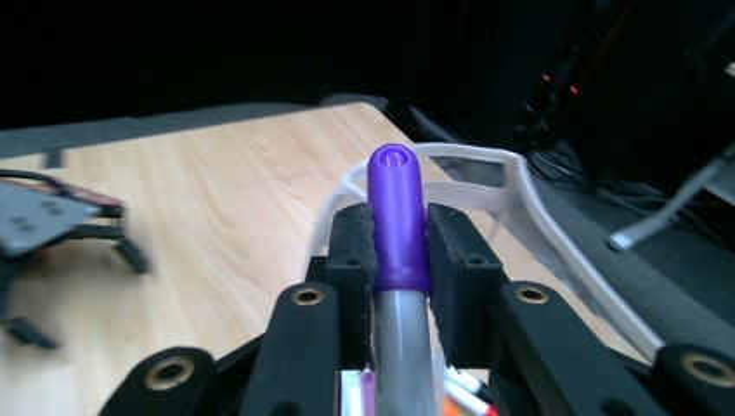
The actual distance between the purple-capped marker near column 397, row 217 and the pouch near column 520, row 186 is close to 8.4 inches.
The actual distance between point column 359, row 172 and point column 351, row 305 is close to 7.6 inches.
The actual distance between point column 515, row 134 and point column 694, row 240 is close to 36.1 inches.
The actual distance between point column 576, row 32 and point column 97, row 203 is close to 73.7 inches.
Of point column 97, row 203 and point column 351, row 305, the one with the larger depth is point column 97, row 203.
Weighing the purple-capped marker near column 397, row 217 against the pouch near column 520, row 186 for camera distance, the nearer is the purple-capped marker.
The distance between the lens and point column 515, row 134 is 71.2 inches.
